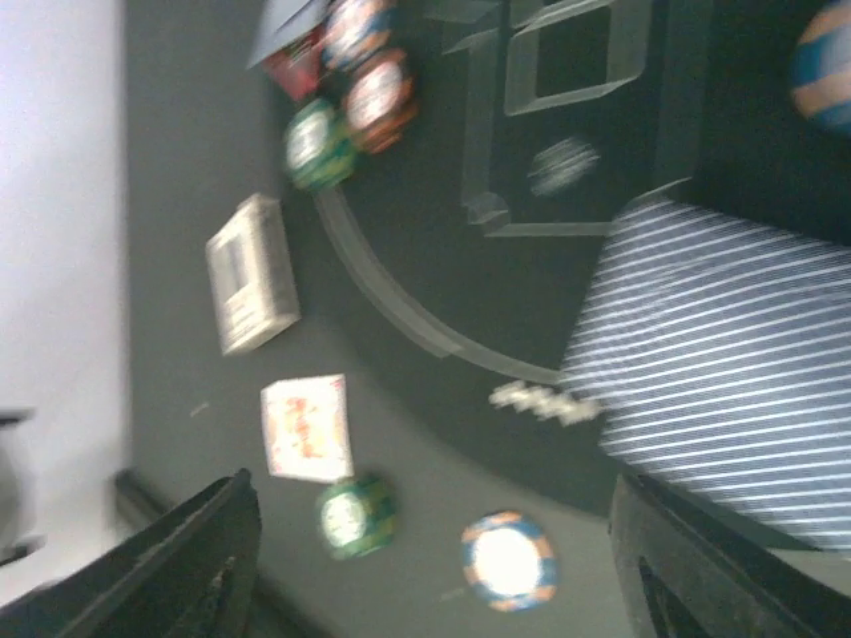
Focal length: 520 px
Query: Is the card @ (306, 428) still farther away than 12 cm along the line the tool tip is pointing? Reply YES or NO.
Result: YES.
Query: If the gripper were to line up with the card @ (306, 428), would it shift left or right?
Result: Left.
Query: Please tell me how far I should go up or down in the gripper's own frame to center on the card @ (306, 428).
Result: Down by 14.2 cm.
